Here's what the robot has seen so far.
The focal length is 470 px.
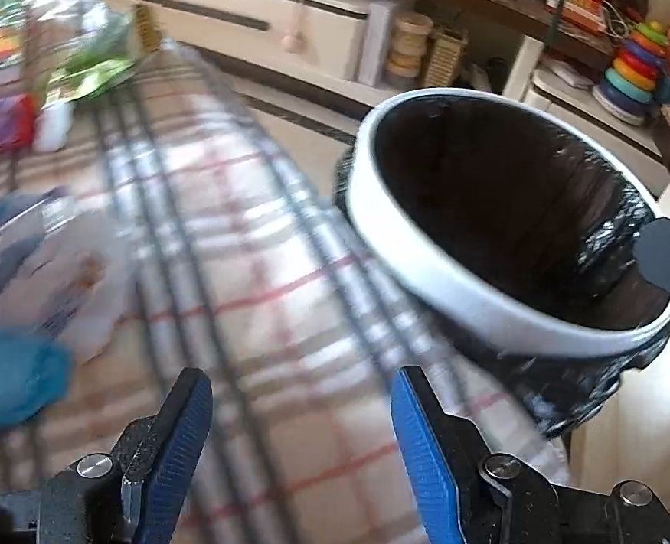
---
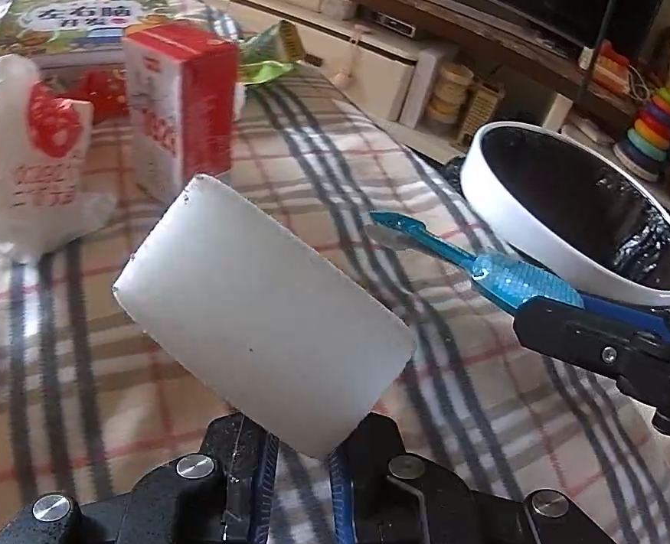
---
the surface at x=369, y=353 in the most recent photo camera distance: 77 millimeters
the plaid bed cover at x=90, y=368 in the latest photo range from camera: 150 millimeters
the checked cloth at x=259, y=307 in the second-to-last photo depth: 186 millimeters
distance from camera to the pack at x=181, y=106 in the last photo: 175 millimeters
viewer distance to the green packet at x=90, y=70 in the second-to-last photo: 228 millimeters
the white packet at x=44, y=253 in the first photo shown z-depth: 125 millimeters
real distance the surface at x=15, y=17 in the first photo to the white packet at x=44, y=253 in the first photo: 292 millimeters
